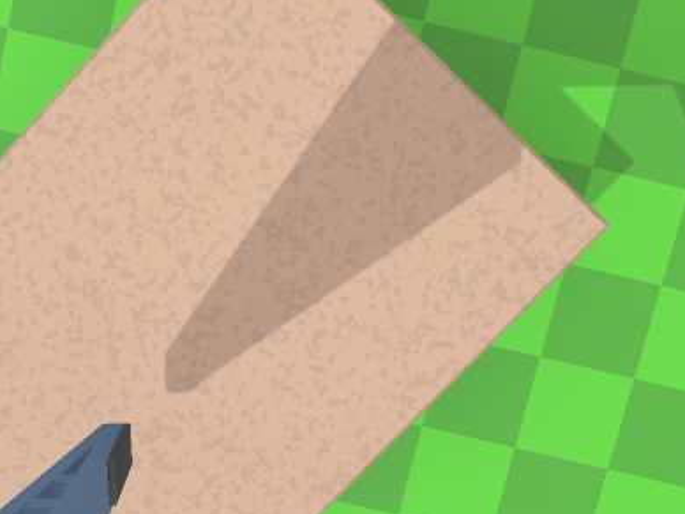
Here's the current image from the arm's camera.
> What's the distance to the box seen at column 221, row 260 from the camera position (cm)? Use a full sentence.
The z-distance from the camera to the box seen at column 221, row 260 is 16.1 cm.
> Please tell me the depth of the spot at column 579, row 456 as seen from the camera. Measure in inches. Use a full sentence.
The distance from the camera to the spot at column 579, row 456 is 7.6 in.
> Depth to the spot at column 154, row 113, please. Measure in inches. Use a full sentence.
From where the picture was taken, the spot at column 154, row 113 is about 6.2 in away.
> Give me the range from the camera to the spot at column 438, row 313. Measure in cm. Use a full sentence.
Seen from the camera, the spot at column 438, row 313 lies at a depth of 16.4 cm.
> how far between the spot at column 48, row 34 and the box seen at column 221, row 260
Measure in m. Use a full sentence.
Measured in 3D, the distance from the spot at column 48, row 34 to the box seen at column 221, row 260 is 0.056 m.
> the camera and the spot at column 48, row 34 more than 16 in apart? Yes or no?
No.
